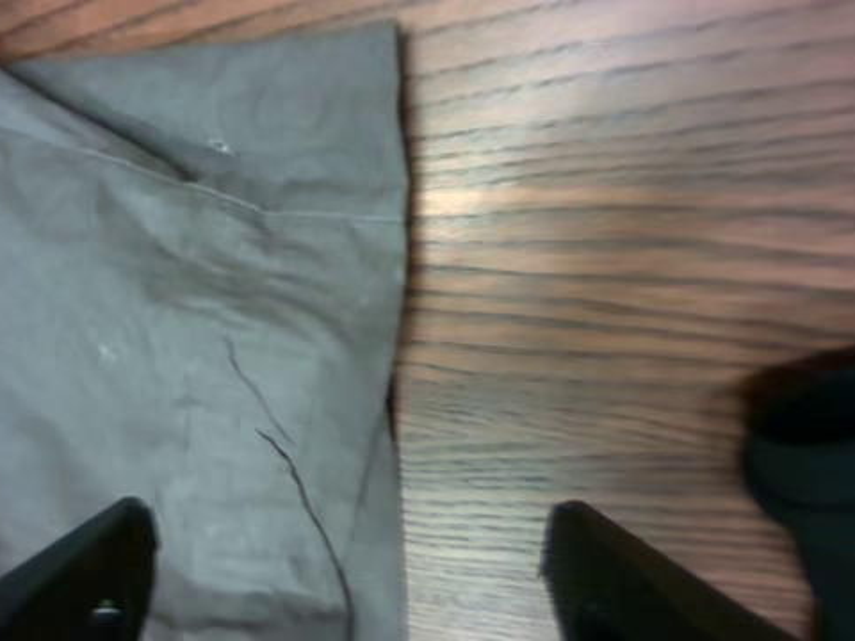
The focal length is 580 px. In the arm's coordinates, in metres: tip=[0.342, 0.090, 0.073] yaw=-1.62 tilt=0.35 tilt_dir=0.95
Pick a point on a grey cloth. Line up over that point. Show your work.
Grey cloth: pixel (95, 234)
Where the gripper would land: (432, 371)
Gap right in the image: about -0.119 m
Gap up in the image: about 0.036 m
Image right, in the arm's axes = (cos(yaw), sin(yaw)) = (cos(-1.62), sin(-1.62)) = (-0.049, -0.999)
Image up, in the arm's axes = (-sin(yaw), cos(yaw)) = (0.999, -0.049)
Move = gap right * image right + gap up * image up = -0.119 * (-0.049, -0.999) + 0.036 * (0.999, -0.049) = (0.042, 0.117) m
New position = tip + move = (0.342, 0.090) + (0.042, 0.117) = (0.384, 0.207) m
Distance to move = sqrt(0.042^2 + 0.117^2) = 0.124 m
Already lined up (within 0.02 m)? 0.124 >= 0.02, so no
